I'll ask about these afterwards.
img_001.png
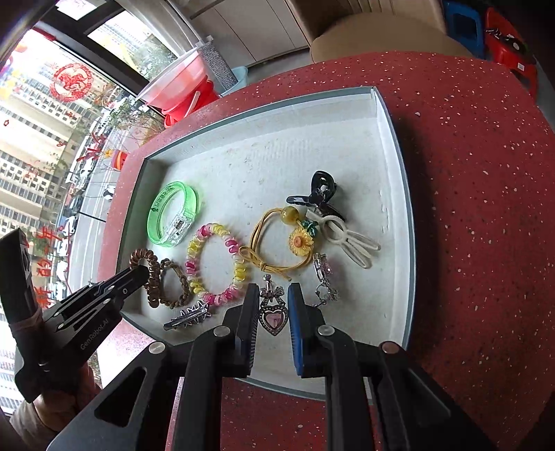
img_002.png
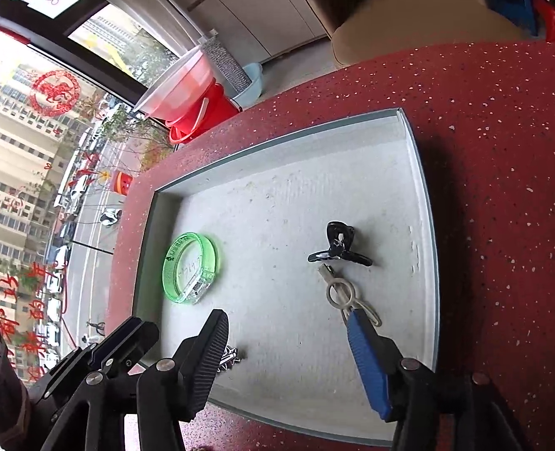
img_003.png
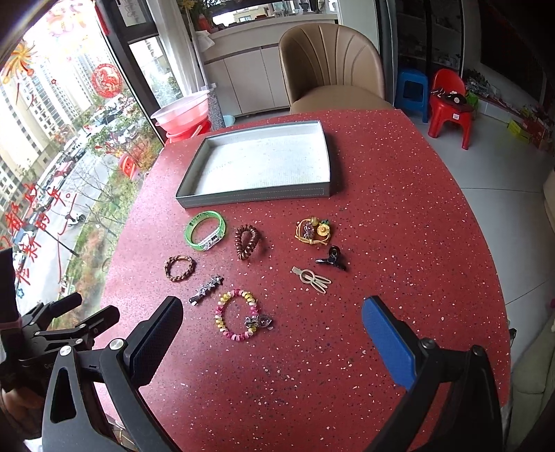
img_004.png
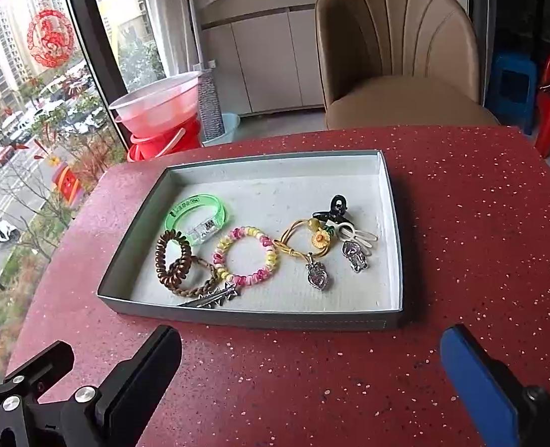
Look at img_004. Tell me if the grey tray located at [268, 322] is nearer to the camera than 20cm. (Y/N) N
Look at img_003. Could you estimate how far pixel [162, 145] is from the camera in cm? about 130.2cm
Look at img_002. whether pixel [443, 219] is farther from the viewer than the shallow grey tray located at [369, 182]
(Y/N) N
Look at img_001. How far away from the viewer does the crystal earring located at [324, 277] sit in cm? about 13.6cm
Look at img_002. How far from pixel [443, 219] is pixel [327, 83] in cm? about 19.7cm
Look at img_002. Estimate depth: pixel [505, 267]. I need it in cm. about 11.1cm
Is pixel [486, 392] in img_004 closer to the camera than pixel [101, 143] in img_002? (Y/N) Y
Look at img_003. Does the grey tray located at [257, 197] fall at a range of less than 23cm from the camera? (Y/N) N
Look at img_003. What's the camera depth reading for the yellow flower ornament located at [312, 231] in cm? about 31.4cm
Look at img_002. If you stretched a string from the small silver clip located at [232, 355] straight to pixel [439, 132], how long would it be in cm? about 25.2cm
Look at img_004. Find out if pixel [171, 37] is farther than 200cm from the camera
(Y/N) N
